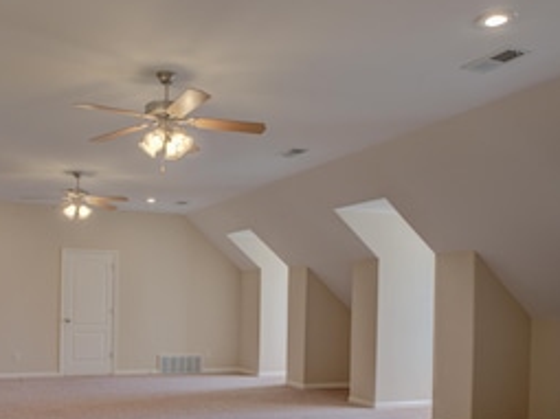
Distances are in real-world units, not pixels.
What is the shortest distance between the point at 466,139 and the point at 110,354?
6.56 m

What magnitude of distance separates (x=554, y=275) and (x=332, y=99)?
2.93 m

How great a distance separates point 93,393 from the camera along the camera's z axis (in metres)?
7.42

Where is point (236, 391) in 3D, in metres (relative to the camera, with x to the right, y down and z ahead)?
(-0.64, 2.58, 8.12)

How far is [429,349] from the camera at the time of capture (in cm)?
772

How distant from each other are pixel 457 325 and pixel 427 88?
3.04 m

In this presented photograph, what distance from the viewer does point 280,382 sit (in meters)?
9.11

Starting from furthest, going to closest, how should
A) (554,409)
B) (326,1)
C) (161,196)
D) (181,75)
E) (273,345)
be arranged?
(273,345) → (161,196) → (554,409) → (181,75) → (326,1)

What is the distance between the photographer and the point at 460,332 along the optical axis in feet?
20.8

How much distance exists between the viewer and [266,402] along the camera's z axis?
24.1ft

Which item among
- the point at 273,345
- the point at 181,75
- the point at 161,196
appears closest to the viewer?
the point at 181,75

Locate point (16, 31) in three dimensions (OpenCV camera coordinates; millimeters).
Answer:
(-1415, -935, 3154)

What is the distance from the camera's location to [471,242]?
20.2 feet

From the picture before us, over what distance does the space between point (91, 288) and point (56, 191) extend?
2.04 m

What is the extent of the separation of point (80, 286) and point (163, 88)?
5958mm

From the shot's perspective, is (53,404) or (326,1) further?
(53,404)

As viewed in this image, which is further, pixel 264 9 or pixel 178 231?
pixel 178 231

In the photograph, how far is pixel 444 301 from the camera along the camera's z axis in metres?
6.60

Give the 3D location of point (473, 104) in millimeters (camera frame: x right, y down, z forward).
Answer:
(1295, -689, 4576)

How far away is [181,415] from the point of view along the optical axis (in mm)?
6273

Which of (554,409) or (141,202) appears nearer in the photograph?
(554,409)

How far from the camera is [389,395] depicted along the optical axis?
734 centimetres

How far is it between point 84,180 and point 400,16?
190 inches
